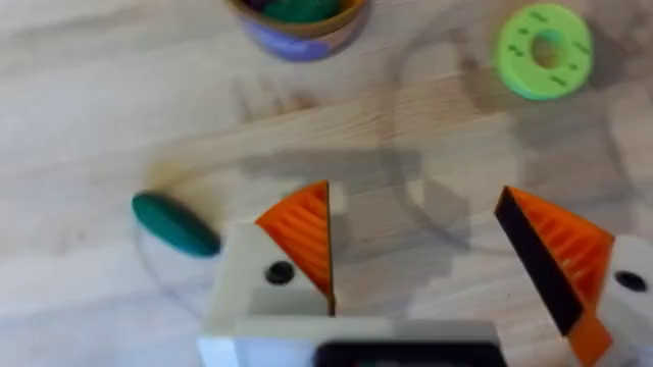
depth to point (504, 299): 36.7 cm
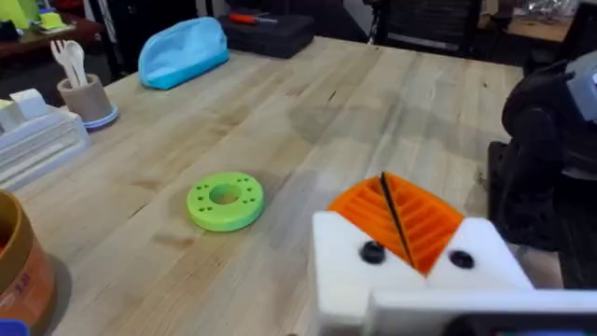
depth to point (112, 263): 34.2 cm
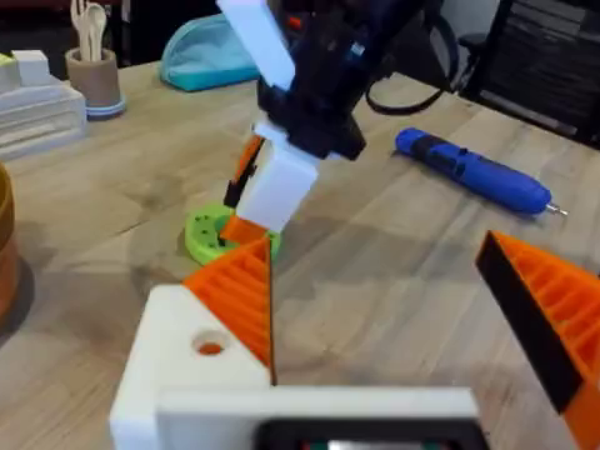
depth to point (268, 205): 30.1 cm
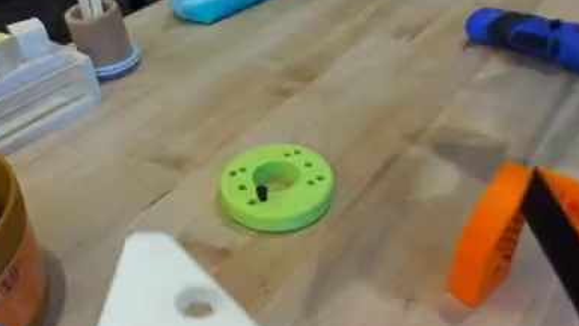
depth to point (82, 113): 54.6 cm
